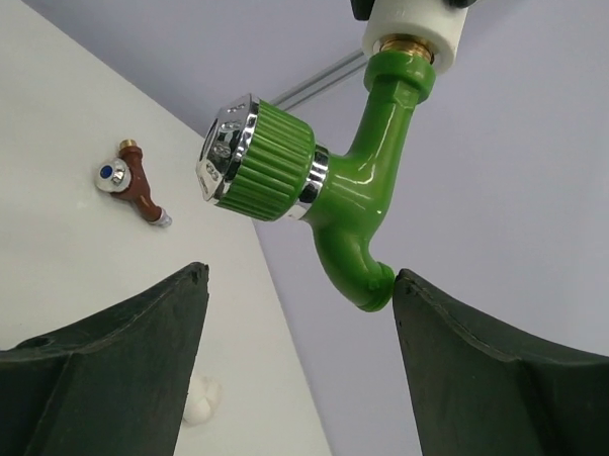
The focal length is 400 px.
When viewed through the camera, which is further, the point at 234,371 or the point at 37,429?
the point at 234,371

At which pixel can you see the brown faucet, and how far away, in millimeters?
(134, 183), 432 millimeters

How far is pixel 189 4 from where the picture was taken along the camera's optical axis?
589 mm

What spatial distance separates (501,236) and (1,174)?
0.642m

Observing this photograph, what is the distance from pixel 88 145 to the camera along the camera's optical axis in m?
0.438

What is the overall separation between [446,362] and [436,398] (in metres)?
0.014

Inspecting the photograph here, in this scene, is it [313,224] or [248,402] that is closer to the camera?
[313,224]

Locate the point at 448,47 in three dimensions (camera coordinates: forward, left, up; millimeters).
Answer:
(141, -52, 65)

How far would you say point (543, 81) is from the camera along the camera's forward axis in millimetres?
658

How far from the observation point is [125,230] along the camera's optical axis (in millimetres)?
431

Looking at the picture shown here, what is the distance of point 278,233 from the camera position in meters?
0.781

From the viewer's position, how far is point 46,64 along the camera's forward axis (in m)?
0.436

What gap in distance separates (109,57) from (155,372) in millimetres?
661

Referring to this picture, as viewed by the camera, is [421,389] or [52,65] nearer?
[421,389]

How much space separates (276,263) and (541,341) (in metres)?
0.698

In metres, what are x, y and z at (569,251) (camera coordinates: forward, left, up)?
(0.587, -0.396, -0.035)

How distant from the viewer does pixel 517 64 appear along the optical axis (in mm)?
682

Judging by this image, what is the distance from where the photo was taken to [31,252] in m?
0.314
